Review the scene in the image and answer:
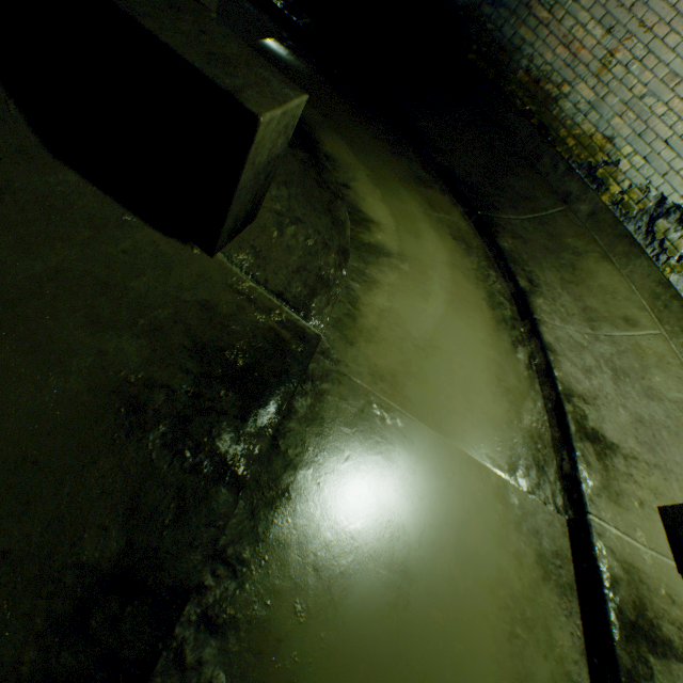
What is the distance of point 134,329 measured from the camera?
3.29 ft

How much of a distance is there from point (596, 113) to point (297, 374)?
461 cm

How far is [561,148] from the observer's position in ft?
13.1

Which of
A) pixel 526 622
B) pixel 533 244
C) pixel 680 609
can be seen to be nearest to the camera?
pixel 526 622

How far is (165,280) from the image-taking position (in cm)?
113

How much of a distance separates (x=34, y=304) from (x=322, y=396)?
0.96m

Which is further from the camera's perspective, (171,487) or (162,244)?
(162,244)

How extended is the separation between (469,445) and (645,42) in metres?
4.43

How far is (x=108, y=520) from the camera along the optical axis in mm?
782

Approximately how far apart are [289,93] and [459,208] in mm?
2774

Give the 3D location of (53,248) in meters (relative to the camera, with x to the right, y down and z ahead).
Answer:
(-0.79, -0.25, 0.93)

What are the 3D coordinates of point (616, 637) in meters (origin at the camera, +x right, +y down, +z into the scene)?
(1.14, 1.23, 1.42)

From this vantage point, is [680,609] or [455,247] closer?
[680,609]

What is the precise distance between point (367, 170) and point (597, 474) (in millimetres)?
2630

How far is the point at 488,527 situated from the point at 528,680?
496mm

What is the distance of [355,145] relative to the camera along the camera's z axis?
9.55 feet

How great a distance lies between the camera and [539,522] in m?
1.71

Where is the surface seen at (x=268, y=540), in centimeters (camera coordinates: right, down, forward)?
(-23, 61, 105)

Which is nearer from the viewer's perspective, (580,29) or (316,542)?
(316,542)

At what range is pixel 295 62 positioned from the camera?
10.4 ft

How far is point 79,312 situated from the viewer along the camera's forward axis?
0.93 meters

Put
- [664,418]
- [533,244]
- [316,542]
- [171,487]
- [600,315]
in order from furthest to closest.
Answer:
1. [533,244]
2. [600,315]
3. [664,418]
4. [316,542]
5. [171,487]

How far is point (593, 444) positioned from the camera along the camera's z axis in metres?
2.12
